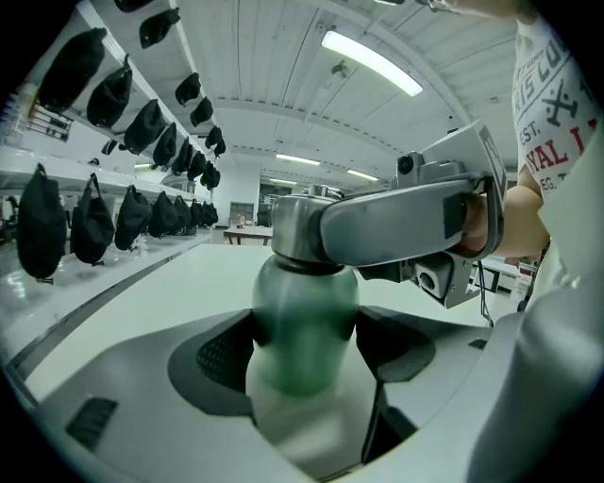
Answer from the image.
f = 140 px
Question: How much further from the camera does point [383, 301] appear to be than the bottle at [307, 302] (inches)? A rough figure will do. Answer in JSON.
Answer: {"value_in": 6}

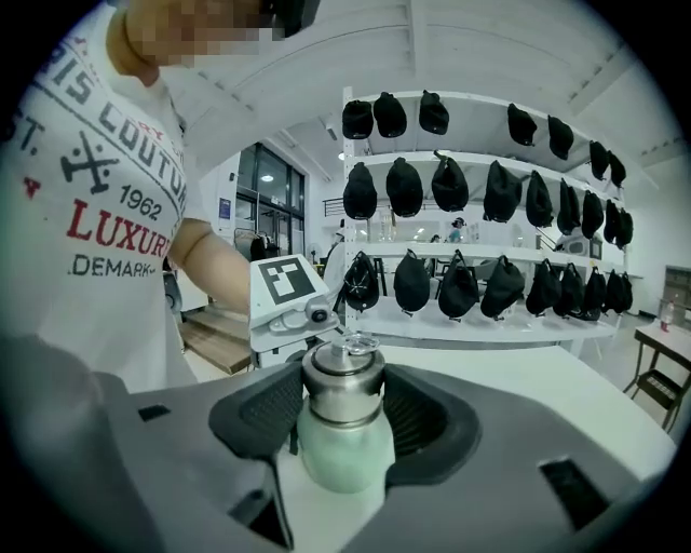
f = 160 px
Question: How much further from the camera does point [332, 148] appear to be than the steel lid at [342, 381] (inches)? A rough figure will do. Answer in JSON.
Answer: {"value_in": 163}

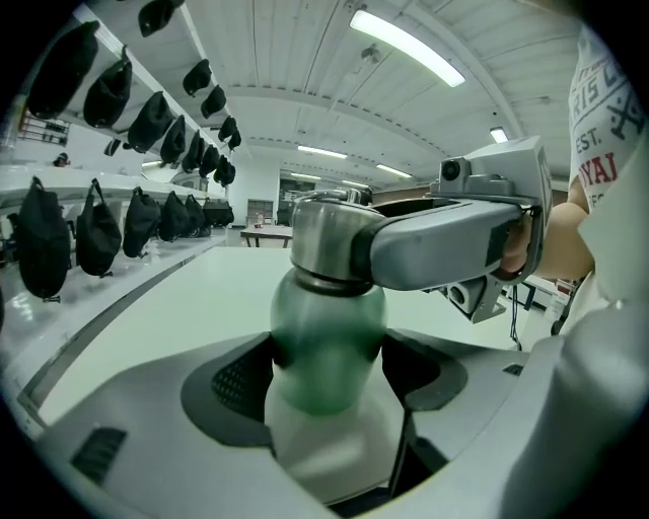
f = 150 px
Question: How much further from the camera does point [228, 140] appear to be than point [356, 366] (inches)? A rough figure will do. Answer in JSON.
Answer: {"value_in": 45}

